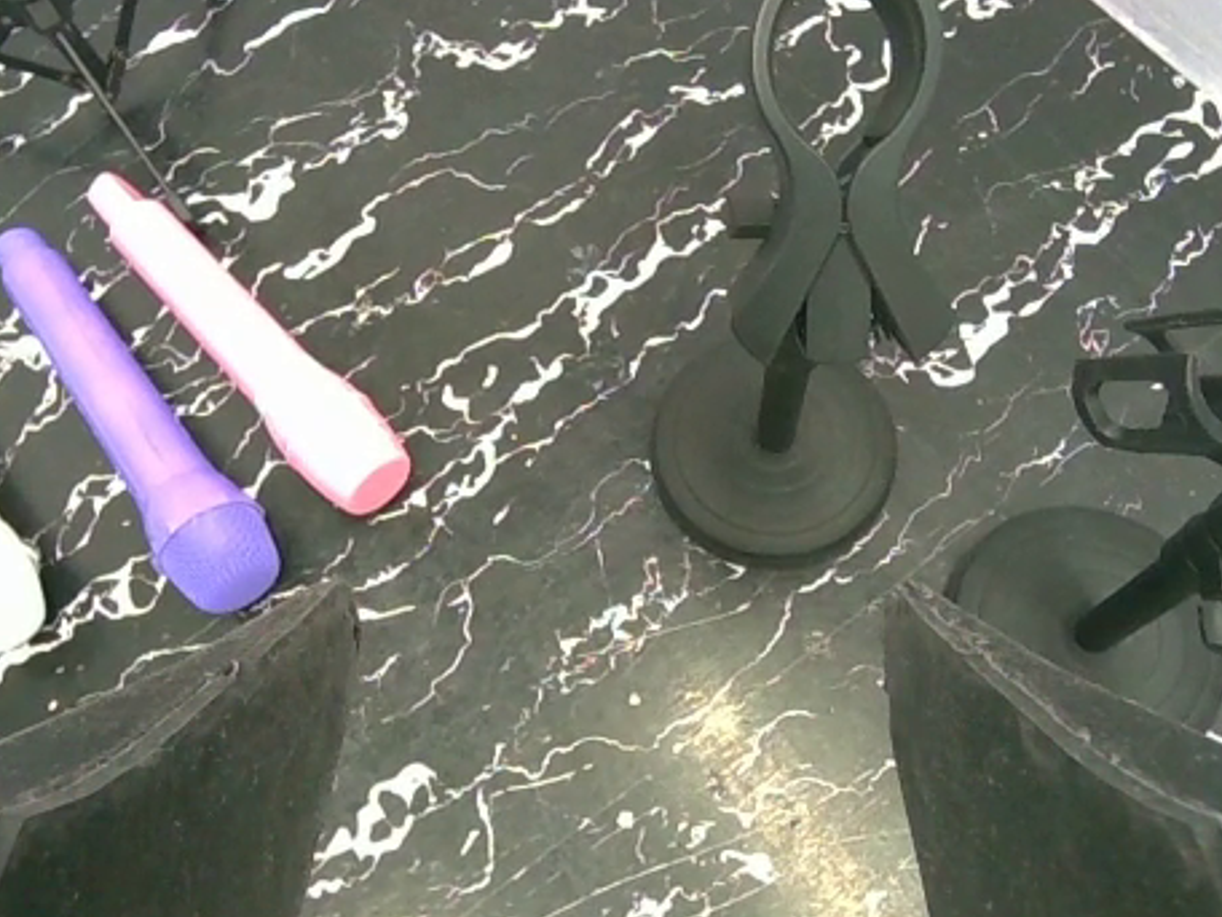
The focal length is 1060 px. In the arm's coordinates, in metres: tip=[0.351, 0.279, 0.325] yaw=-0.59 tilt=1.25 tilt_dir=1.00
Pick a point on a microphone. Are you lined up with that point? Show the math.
Microphone: at (330, 430)
Where the gripper would land, going straight down: (667, 797)
Offset right in the picture ~ -0.142 m
Offset up in the picture ~ 0.149 m
Picture right, in the arm's axes = (cos(yaw), sin(yaw)) = (cos(-0.59), sin(-0.59)) = (0.831, -0.556)
Picture up, in the arm's axes = (-sin(yaw), cos(yaw)) = (0.556, 0.831)
Move = offset right * picture right + offset up * picture up = -0.142 * (0.831, -0.556) + 0.149 * (0.556, 0.831) = (-0.035, 0.203) m
New position = tip + move = (0.351, 0.279) + (-0.035, 0.203) = (0.316, 0.482) m
Length of the move = sqrt((-0.035)**2 + 0.203**2) = 0.206 m
Lined up (within 0.02 m)? 0.206 >= 0.02, so no
